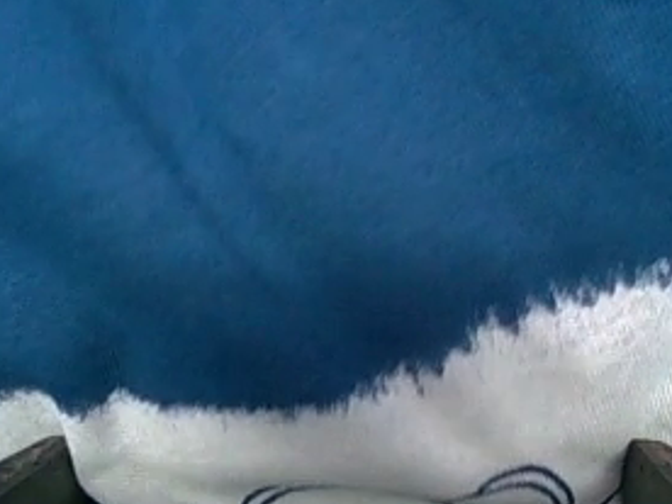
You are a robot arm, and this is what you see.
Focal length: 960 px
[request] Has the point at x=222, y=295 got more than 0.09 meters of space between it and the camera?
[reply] yep
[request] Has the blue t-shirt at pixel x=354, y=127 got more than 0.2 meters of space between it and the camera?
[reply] nope
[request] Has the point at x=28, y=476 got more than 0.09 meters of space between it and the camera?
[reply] yep
